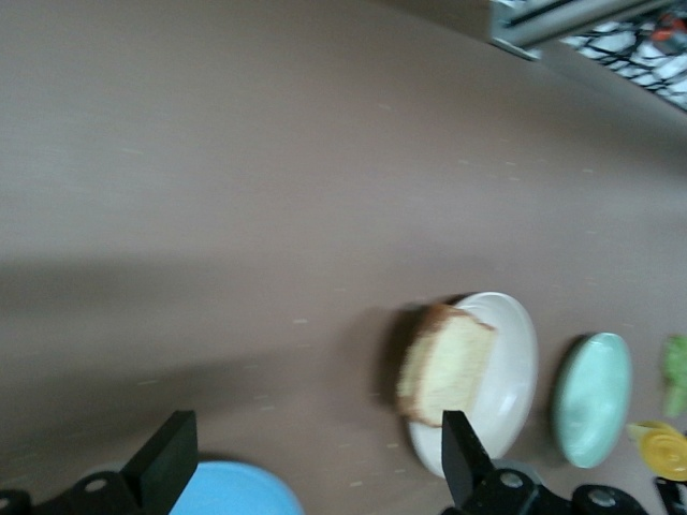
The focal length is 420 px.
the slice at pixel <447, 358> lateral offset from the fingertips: 9.7 cm right
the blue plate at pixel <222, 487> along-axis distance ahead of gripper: 11.9 cm
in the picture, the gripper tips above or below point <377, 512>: above
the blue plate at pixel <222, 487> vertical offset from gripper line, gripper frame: 10.9 cm down
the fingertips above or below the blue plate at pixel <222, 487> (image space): above
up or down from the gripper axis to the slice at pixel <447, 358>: down
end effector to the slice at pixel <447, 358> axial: 19.6 cm
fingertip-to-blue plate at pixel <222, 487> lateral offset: 7.8 cm left
